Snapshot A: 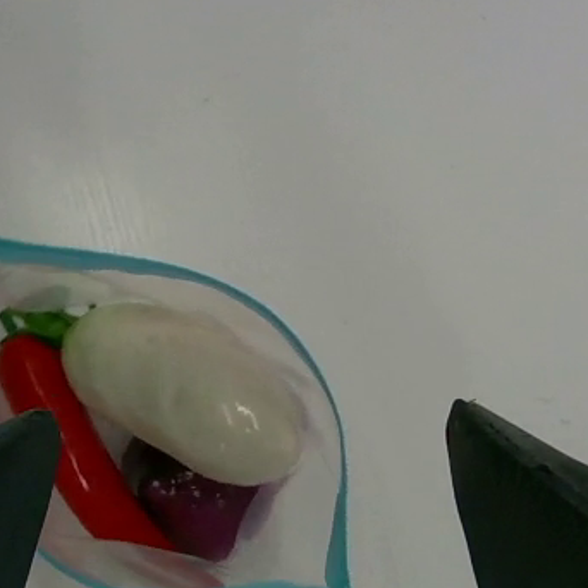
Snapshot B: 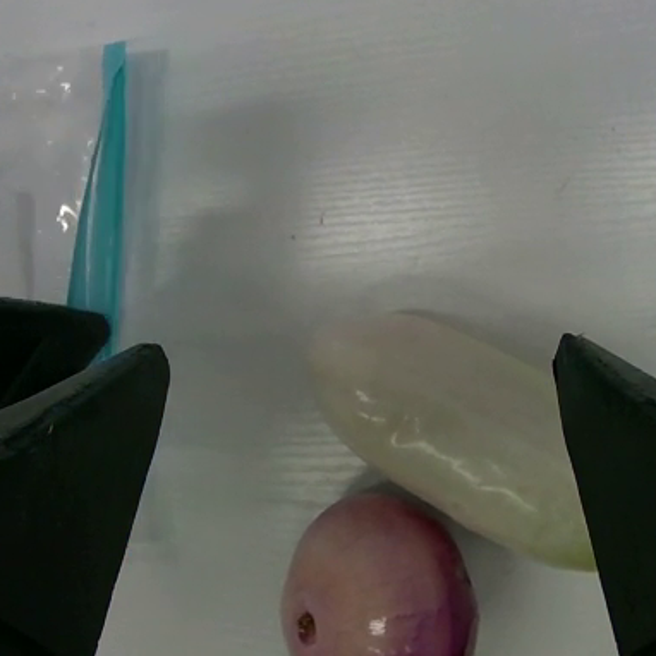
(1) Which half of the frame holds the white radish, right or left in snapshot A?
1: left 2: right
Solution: 1
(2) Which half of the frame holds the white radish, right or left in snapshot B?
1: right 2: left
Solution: 1
